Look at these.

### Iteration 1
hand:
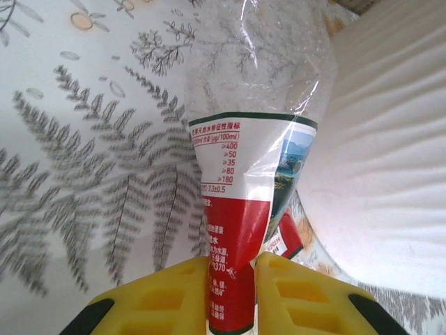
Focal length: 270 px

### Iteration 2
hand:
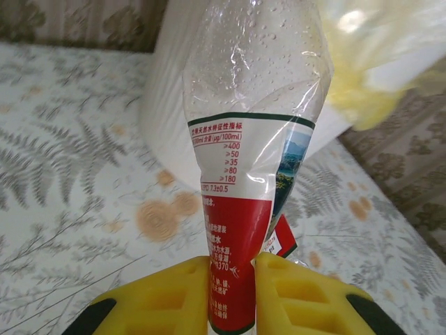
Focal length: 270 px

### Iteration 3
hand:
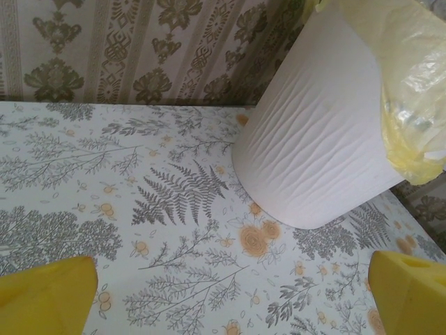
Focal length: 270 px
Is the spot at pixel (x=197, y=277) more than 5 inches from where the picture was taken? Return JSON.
{"answer": true}

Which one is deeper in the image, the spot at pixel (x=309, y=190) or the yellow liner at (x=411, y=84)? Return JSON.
{"answer": "spot at pixel (x=309, y=190)"}

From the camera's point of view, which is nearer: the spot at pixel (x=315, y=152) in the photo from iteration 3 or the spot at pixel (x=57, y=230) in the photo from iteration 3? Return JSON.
{"answer": "spot at pixel (x=57, y=230) in the photo from iteration 3"}

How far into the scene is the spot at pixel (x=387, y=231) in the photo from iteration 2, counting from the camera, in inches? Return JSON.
{"answer_in": 19.3}

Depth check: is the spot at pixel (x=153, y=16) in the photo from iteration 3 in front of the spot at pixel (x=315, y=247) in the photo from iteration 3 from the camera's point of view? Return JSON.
{"answer": true}

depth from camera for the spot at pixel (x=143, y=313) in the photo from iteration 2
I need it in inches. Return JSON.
{"answer_in": 2.3}

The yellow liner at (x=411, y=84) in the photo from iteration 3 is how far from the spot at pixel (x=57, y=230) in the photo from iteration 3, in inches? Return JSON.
{"answer_in": 14.2}

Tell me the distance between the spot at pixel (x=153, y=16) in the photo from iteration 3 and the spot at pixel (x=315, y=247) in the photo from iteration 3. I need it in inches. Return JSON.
{"answer_in": 16.1}

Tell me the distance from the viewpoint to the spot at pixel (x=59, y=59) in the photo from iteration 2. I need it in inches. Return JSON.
{"answer_in": 13.5}

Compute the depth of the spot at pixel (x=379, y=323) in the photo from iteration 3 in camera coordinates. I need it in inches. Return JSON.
{"answer_in": 15.3}

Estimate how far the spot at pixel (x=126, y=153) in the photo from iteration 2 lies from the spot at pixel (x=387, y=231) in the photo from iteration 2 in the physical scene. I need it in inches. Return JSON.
{"answer_in": 18.3}

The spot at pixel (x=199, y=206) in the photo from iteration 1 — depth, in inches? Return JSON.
{"answer_in": 5.4}

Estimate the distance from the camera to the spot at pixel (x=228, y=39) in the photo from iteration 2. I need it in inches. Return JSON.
{"answer_in": 3.3}

